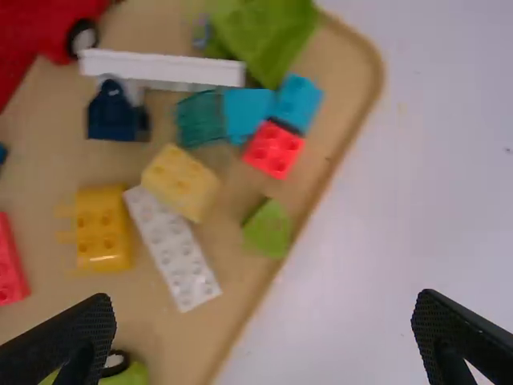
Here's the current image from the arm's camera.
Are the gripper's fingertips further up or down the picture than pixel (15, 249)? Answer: The gripper's fingertips are further down in the picture.
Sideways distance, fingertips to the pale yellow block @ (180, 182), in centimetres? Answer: Around 5.7 centimetres to the left.
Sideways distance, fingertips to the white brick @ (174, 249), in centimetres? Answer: Around 6.5 centimetres to the left.
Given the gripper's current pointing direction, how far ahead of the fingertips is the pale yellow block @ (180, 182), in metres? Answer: The pale yellow block @ (180, 182): 0.125 metres.
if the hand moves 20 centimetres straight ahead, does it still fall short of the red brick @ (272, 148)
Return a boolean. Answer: False
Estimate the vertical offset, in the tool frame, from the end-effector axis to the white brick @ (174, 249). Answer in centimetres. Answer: The gripper should go 6.2 centimetres down.
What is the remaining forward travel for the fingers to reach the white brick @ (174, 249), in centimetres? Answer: Something like 11.6 centimetres.
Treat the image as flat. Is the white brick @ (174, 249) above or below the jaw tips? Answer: In the image, the white brick @ (174, 249) is above the jaw tips.
